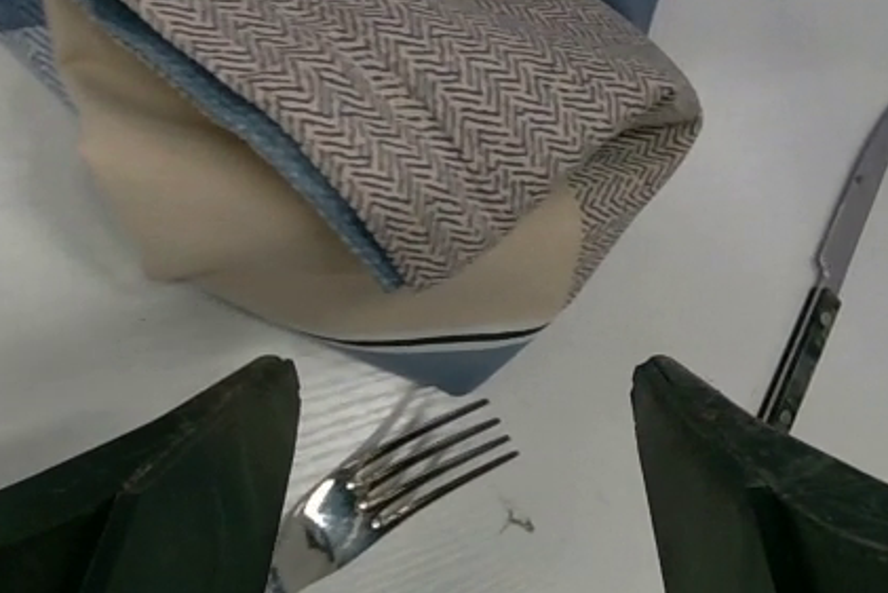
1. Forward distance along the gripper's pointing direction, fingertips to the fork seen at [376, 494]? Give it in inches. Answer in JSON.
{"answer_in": 0.7}
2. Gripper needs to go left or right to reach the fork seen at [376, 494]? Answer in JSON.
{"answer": "left"}
